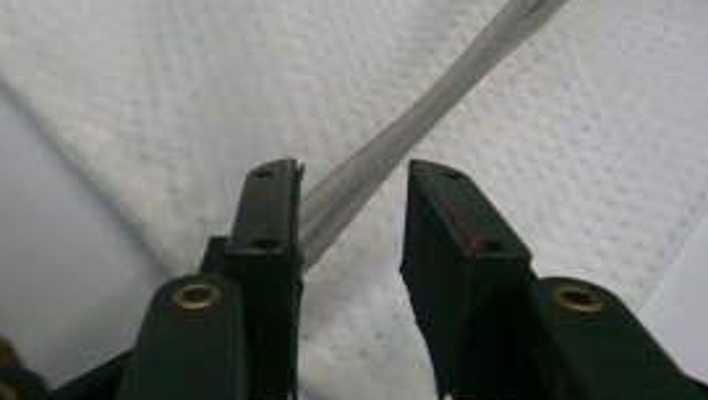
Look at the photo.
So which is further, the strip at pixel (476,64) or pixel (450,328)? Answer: My answer is the strip at pixel (476,64).
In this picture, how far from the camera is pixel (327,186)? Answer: Approximately 16.8 centimetres.
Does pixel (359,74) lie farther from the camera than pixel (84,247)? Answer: yes
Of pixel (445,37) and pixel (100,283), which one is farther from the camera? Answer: The farther one is pixel (445,37).
